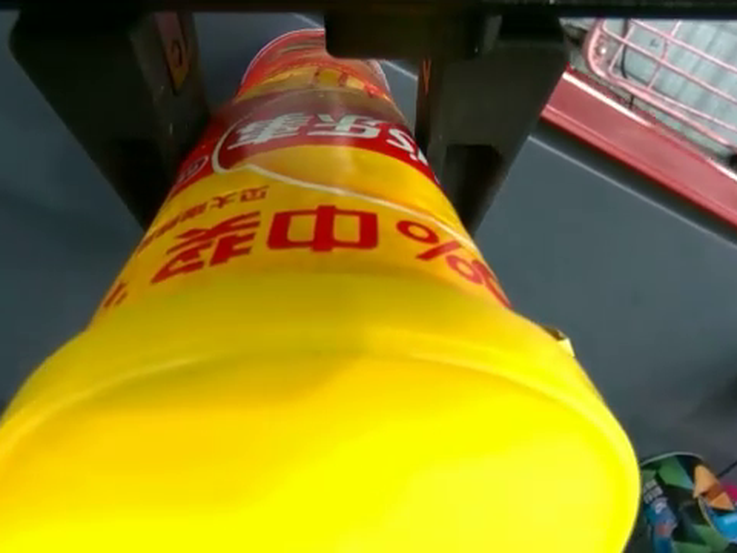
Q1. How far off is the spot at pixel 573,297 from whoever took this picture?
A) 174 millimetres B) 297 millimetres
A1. B

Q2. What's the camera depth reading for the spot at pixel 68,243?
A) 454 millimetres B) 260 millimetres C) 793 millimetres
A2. B

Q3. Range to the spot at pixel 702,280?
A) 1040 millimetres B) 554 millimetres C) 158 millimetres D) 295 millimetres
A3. D

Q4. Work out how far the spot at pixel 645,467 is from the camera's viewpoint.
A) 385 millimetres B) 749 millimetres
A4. A

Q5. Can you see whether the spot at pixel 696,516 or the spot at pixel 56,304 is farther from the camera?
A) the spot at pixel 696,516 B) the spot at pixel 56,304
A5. A

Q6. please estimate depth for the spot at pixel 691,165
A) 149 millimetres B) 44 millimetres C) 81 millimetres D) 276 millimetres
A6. D

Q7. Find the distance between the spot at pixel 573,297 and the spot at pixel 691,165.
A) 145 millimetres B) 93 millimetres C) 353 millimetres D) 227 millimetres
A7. B

